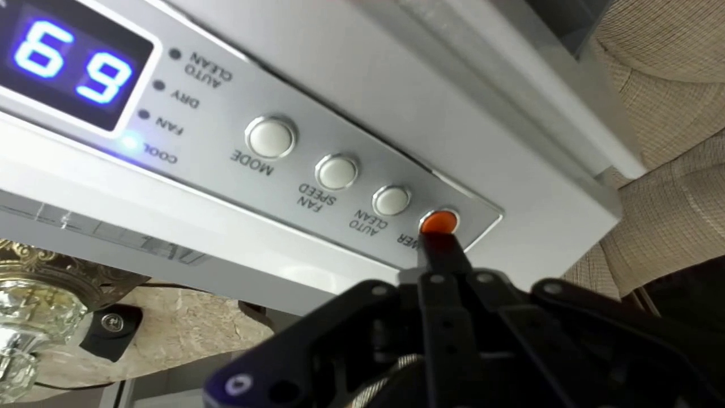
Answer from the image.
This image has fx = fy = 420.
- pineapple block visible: 0
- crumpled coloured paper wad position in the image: Not in frame
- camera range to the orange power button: 16.8 cm
